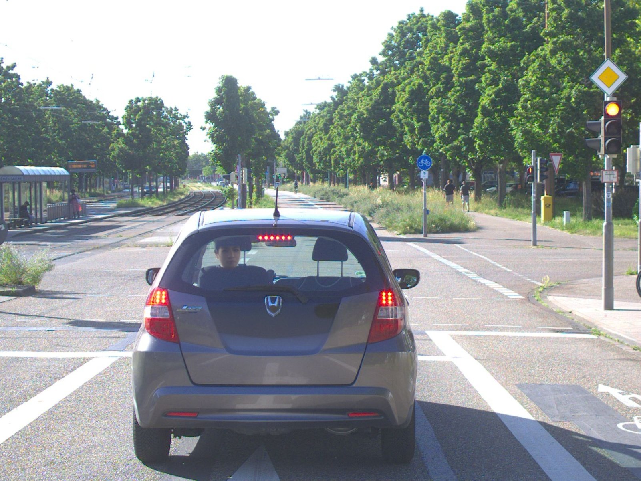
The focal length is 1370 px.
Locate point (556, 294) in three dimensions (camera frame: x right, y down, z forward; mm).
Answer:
(4227, 966, 24517)

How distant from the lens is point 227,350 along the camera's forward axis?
7657mm

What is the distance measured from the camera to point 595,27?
56.3 m

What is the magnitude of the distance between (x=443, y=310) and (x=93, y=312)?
206 inches

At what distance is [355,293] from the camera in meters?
9.10

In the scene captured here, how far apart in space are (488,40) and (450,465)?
72.2 m

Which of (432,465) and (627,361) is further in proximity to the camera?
(627,361)

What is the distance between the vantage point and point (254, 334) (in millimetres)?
7675

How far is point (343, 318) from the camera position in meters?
7.64

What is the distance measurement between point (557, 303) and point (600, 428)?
13.2 m

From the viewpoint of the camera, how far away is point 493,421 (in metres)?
9.94

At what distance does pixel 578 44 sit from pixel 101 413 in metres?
47.3

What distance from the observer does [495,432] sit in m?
9.53

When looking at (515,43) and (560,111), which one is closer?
(560,111)

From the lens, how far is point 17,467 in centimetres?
808

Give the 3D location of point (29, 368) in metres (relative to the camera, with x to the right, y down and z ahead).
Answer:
(-2.75, 1.20, 13.00)

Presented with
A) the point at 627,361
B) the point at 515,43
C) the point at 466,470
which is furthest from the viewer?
the point at 515,43

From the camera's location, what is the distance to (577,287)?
26733 mm

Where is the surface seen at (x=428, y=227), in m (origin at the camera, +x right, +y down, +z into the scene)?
(4.42, -0.53, 56.07)

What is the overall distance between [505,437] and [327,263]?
2.49 meters

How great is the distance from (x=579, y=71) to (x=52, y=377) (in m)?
45.8

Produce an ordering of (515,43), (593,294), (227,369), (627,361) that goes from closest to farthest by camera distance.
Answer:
1. (227,369)
2. (627,361)
3. (593,294)
4. (515,43)
